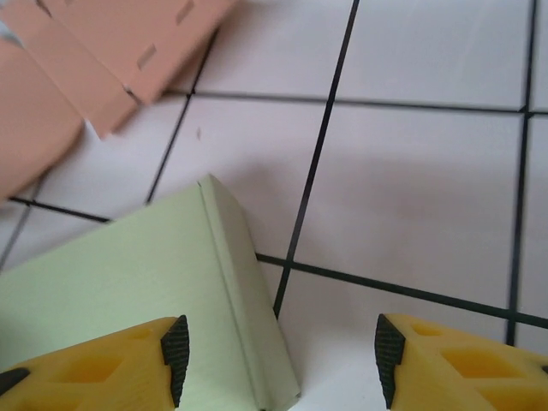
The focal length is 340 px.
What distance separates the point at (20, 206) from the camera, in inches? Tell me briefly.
Seen from the camera, the point at (20, 206) lies at a depth of 9.7 inches.

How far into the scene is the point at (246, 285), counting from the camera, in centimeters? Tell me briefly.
The camera sees the point at (246, 285) at a depth of 14.6 centimeters.

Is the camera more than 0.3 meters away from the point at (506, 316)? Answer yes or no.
No

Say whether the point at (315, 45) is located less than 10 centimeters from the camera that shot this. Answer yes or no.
No

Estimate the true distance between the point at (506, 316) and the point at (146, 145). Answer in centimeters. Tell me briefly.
The distance of the point at (506, 316) from the point at (146, 145) is about 22.4 centimeters.

